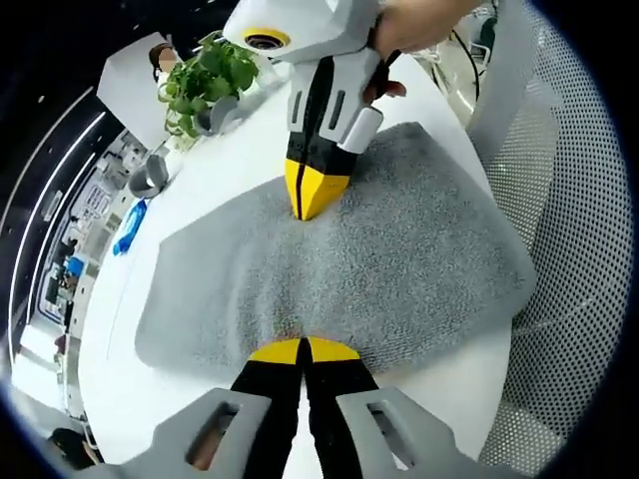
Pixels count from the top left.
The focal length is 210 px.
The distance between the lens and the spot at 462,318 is 8.7 centimeters.
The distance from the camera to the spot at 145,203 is 49.0 centimeters.
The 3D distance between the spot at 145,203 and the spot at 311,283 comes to 63.5 centimeters.
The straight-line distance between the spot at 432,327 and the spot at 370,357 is 3.7 centimeters.
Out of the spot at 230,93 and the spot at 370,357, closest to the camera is the spot at 370,357.
